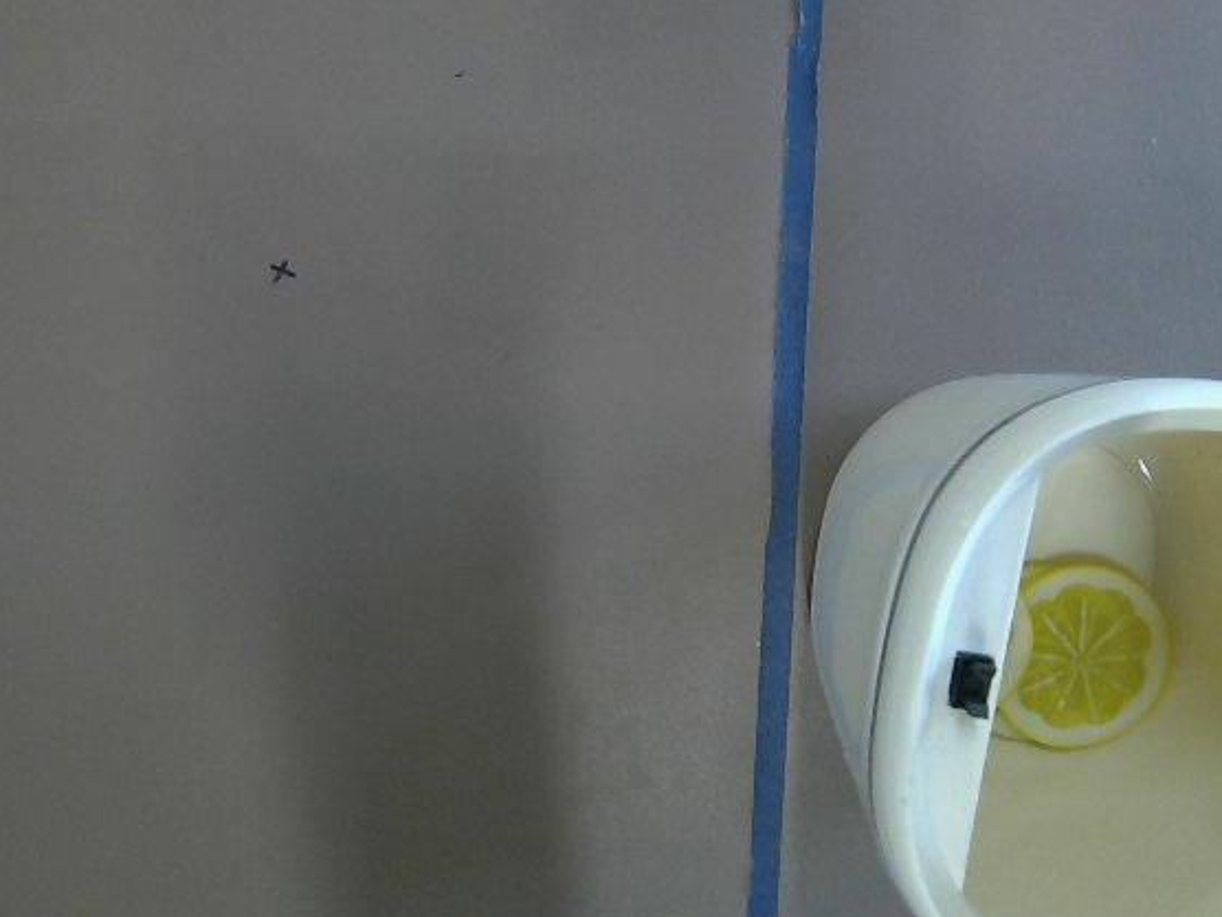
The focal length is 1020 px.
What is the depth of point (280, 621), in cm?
34.1
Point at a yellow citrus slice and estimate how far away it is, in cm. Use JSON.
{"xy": [1086, 652], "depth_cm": 32.7}
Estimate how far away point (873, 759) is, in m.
0.210
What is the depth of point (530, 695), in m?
0.342
